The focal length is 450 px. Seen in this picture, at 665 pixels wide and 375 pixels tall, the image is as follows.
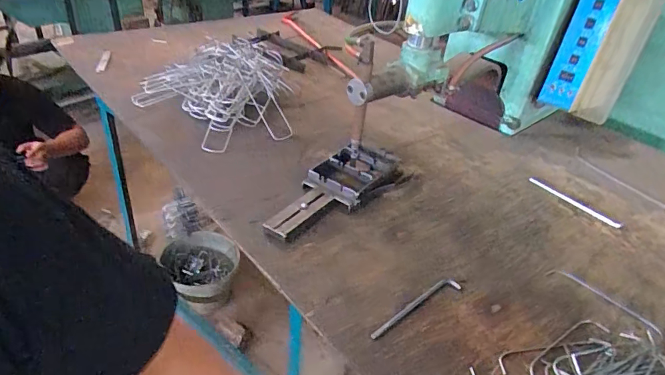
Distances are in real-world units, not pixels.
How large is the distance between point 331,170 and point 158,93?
62.3 centimetres

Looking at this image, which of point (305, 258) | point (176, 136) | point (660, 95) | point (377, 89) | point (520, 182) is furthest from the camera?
point (660, 95)

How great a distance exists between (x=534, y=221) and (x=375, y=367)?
0.533m

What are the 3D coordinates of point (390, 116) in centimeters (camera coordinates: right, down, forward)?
(17.0, -20.7, 130.8)

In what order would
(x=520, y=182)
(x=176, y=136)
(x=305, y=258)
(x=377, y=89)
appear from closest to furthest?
(x=305, y=258) → (x=377, y=89) → (x=520, y=182) → (x=176, y=136)

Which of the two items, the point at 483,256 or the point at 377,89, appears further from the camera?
the point at 377,89

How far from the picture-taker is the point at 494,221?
989mm

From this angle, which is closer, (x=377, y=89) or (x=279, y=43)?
(x=377, y=89)

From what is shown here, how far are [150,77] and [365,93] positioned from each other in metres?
0.772

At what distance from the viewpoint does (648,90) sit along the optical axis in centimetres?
144.8

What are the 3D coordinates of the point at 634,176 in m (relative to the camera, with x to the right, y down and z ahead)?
(0.775, -0.028, 1.152)

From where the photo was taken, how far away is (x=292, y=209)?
3.065ft

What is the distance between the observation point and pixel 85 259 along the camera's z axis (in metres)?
0.326

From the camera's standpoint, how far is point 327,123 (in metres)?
1.306

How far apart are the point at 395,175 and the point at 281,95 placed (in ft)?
1.497

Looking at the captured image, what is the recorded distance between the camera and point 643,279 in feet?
2.856

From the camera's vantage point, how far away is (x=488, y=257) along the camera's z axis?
2.949ft

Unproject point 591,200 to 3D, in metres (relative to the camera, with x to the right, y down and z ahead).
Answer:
(0.625, 0.031, 1.082)

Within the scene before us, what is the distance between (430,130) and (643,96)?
2.482ft

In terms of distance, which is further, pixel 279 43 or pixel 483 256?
pixel 279 43

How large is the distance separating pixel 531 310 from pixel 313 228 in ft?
1.420

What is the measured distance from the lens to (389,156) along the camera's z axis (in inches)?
44.77

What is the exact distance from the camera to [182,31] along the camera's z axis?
1.830m
